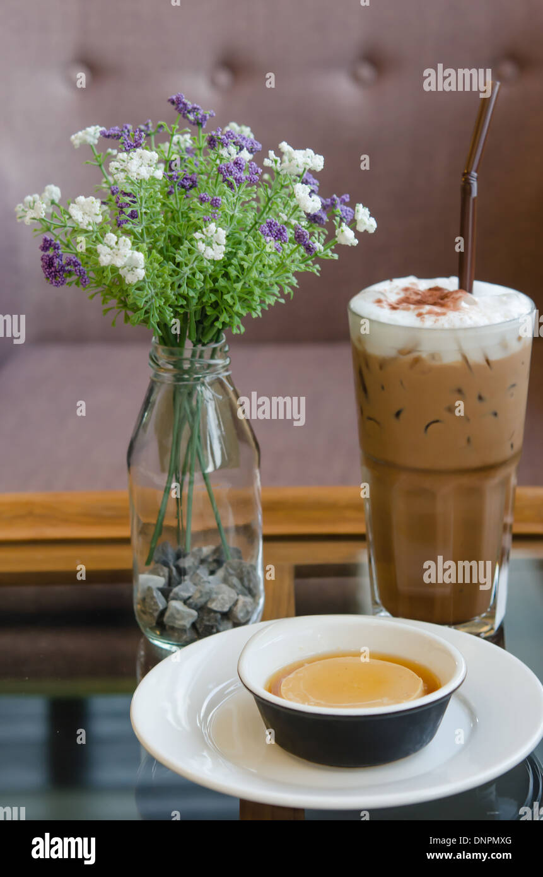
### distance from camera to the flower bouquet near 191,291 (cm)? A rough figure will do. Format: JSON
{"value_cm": 65}

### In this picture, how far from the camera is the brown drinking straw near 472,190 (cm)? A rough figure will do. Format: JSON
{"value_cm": 69}

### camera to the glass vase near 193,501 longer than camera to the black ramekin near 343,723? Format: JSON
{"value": true}

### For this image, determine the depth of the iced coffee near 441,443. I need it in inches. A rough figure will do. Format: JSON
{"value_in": 27}

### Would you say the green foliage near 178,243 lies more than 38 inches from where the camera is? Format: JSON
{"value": false}

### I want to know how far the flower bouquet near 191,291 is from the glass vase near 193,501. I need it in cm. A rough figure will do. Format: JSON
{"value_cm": 11}

